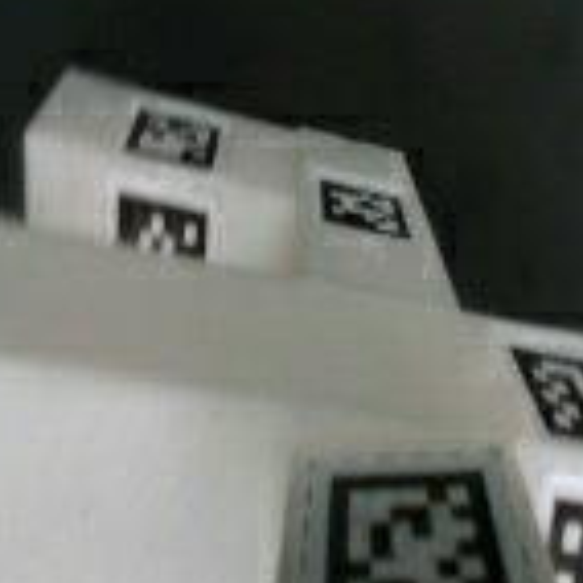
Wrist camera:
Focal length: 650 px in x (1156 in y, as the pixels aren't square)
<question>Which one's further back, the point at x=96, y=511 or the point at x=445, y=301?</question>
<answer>The point at x=445, y=301.</answer>
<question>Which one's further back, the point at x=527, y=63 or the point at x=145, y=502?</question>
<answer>The point at x=527, y=63.</answer>
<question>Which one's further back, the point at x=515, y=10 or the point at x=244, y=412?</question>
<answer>The point at x=515, y=10.</answer>
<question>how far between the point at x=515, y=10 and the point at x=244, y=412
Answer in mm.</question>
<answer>121 millimeters.</answer>
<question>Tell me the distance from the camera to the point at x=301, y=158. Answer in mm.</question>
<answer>158 millimeters.</answer>
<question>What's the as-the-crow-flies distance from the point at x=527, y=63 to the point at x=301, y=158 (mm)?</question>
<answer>69 millimeters.</answer>
